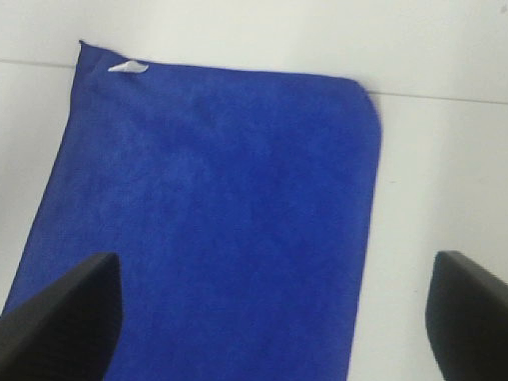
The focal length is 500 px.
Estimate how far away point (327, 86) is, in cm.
48.9
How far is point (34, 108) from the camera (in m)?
0.548
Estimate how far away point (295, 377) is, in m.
0.425
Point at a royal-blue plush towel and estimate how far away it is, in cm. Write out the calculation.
Location: (226, 181)
Edge pixels: (34, 222), (363, 267)
Size in the image = sqrt((363 - 34)^2 + (267 - 222)^2) = 332 px
Real size ≈ 33.0 cm
Depth = focal length * real size / size in the image = 500 * 33.0 / 332 = 49.7 cm
